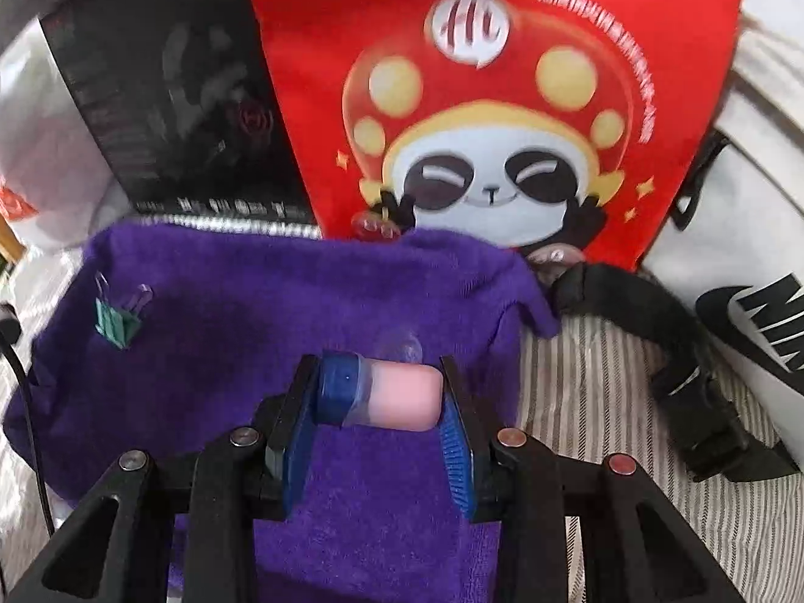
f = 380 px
What would you say the width of the blue cap is? (Unit: centimeters)
Answer: 1 cm
Quick one: the red panda-print paper bag or the blue cap, which is farther out from the camera?
(A) the blue cap
(B) the red panda-print paper bag
Answer: B
